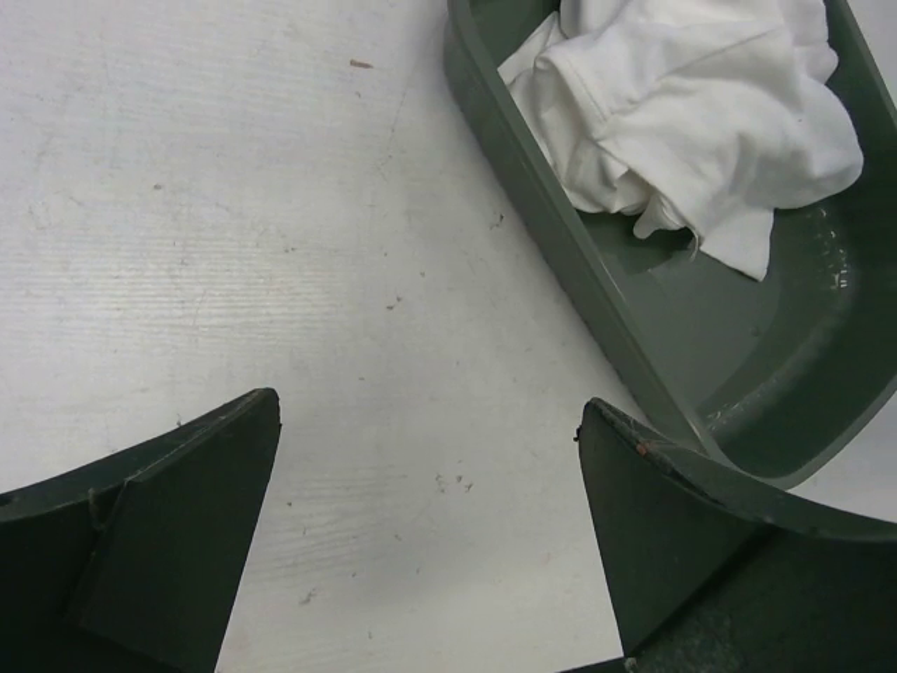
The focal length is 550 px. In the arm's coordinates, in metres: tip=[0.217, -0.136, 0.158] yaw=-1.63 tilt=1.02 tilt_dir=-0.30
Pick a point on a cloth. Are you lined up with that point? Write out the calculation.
Cloth: pixel (683, 112)
Going straight down, the gripper lands at: (336, 399)
Error right in the image ≈ 0.160 m
Error up in the image ≈ 0.150 m
Image right, in the arm's axes = (cos(yaw), sin(yaw)) = (cos(-1.63), sin(-1.63)) = (-0.059, -0.998)
Image up, in the arm's axes = (-sin(yaw), cos(yaw)) = (0.998, -0.059)
Move = error right × image right + error up × image up = 0.160 × (-0.059, -0.998) + 0.150 × (0.998, -0.059) = (0.140, -0.169) m
Target = tip + move = (0.217, -0.136) + (0.140, -0.169) = (0.357, -0.305) m
Distance to move = √(0.140² + (-0.169)²) = 0.219 m
Lined up (within 0.02 m)? 0.219 ≥ 0.02, so no
